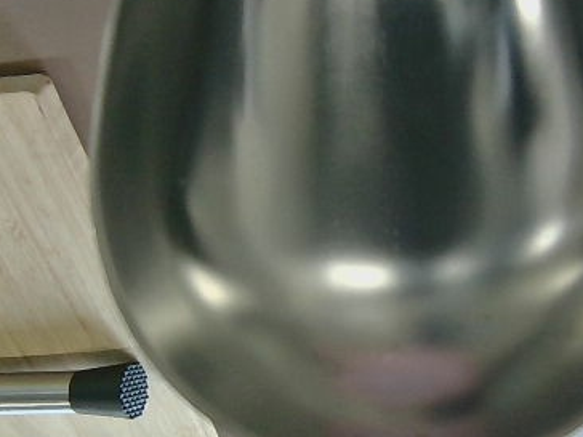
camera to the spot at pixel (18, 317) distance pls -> 41.0 centimetres
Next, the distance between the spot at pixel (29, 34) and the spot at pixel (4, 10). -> 1.3 centimetres
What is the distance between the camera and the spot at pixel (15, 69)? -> 33.0 centimetres
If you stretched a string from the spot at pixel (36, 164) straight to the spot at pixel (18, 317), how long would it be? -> 11.2 centimetres
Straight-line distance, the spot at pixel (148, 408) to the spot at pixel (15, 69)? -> 21.7 centimetres
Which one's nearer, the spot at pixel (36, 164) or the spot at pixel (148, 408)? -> The spot at pixel (36, 164)
